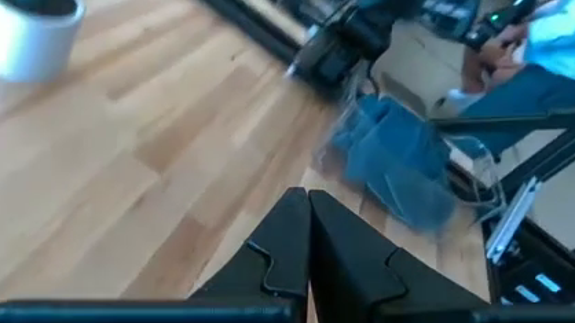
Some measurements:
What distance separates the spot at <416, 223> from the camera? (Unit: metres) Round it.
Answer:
0.63 metres.
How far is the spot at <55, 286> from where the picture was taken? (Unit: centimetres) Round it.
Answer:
32 centimetres.
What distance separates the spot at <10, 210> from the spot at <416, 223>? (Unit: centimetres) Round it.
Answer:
49 centimetres.
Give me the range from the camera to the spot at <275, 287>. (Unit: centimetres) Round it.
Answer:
6 centimetres.
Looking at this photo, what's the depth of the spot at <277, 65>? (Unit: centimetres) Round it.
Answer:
71 centimetres.
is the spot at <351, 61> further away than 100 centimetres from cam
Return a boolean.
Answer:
False
